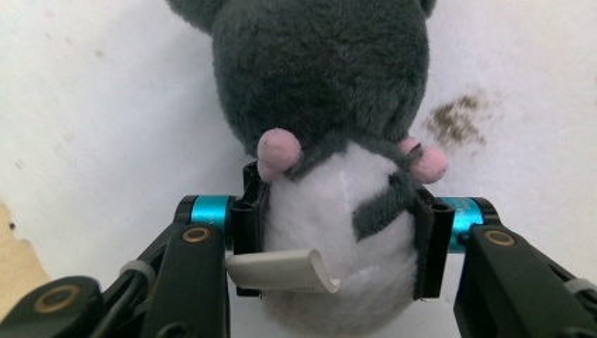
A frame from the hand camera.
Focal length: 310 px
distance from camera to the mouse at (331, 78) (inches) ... 3.5
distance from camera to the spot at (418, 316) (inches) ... 4.7
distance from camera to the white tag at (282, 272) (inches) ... 2.8
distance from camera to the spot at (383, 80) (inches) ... 2.9
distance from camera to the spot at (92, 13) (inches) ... 5.3
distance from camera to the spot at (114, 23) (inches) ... 5.3
